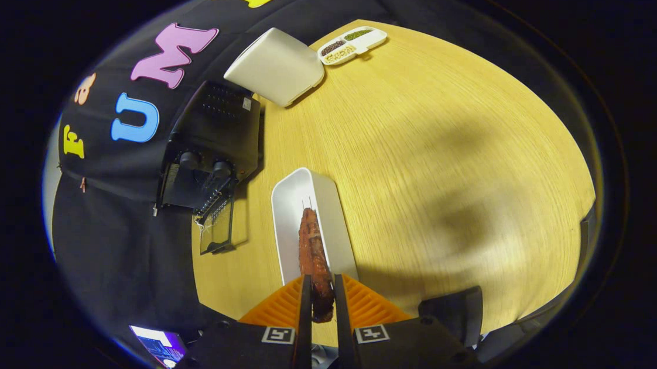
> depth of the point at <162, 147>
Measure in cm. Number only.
69.8
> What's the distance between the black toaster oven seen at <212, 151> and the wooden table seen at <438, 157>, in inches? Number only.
12.9
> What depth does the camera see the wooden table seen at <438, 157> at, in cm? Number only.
16.7
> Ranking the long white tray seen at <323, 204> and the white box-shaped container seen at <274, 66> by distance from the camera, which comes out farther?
white box-shaped container
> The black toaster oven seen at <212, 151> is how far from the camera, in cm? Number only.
28.1
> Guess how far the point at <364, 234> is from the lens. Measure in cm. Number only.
19.8
